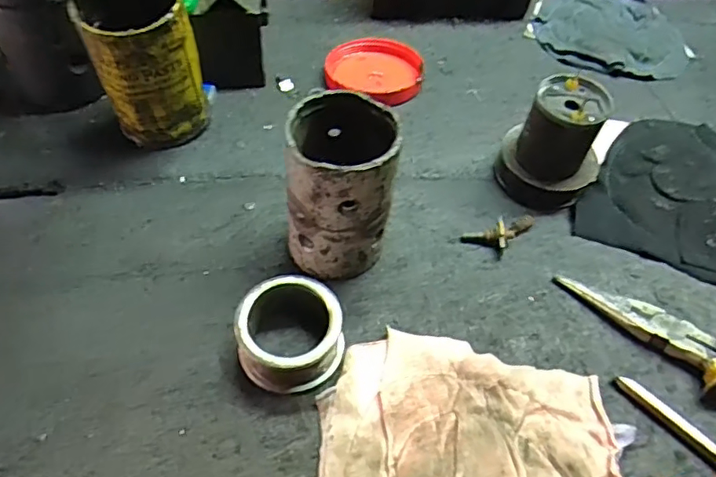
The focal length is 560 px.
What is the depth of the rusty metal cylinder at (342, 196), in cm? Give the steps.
Endpoints: (340, 90), (340, 280)
Physical size ≈ 12.2 cm
Size in pixels = 280 - 90 = 190 px
Distance = focal length × physical size / size in pixels = 560 × 12.2 / 190 = 36.0 cm
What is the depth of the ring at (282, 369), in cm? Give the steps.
Endpoints: (287, 274), (287, 394)
Physical size ≈ 7.2 cm
Size in pixels = 394 - 274 = 120 px
Distance = focal length × physical size / size in pixels = 560 × 7.2 / 120 = 33.6 cm
